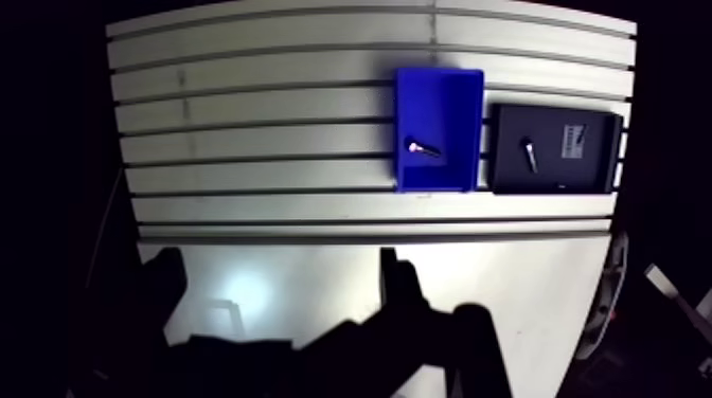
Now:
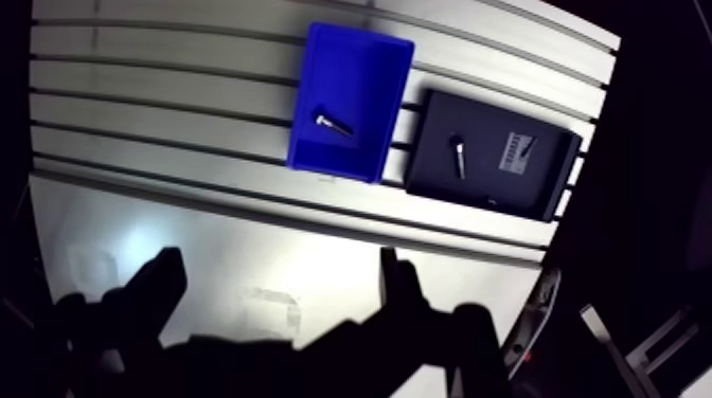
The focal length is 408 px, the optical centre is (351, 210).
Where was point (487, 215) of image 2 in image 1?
[559, 198]
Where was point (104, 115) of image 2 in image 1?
[208, 177]
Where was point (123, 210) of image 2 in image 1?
[238, 258]
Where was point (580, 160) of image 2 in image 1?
[624, 135]
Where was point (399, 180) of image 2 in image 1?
[485, 184]
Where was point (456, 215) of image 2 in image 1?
[534, 204]
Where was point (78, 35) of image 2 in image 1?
[167, 108]
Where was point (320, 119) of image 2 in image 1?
[413, 146]
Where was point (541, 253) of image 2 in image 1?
[608, 221]
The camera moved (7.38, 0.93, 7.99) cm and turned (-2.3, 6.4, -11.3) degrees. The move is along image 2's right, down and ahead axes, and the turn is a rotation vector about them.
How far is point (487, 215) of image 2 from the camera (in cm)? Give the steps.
In image 1: (559, 198)
Lens distortion: too large to triangulate
Depth by eye ≈ 52.4 cm
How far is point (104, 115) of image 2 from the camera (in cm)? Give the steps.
In image 1: (208, 177)
Lens distortion: too large to triangulate
Depth by eye ≈ 45.7 cm
